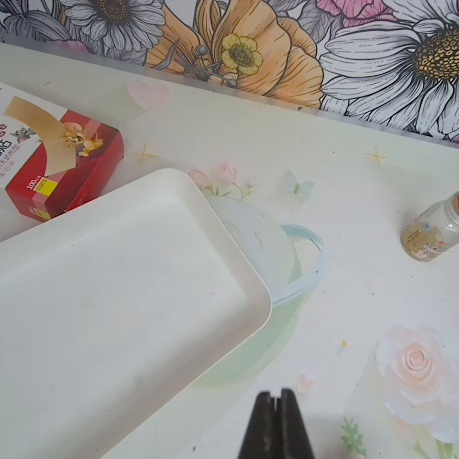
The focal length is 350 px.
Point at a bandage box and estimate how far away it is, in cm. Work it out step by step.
Position in the image: (24, 154)
Edge pixels: (0, 205), (43, 100)
Size in pixels = √((43 - 0)² + (205 - 100)²) = 113 px
Physical size ≈ 10.9 cm
Distance from the camera = focal length · physical size / size in pixels = 350 · 10.9 / 113 = 33.8 cm
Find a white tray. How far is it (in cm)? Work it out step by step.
Position in the image: (31, 349)
Edge pixels: (16, 235), (112, 446)
Size in pixels = √((112 - 16)² + (446 - 235)²) = 232 px
Physical size ≈ 18.8 cm
Distance from the camera = focal length · physical size / size in pixels = 350 · 18.8 / 232 = 28.4 cm
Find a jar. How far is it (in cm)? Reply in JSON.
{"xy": [447, 221], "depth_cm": 39.9}
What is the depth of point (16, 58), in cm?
44.0
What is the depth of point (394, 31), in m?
0.457
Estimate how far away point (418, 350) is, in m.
0.401
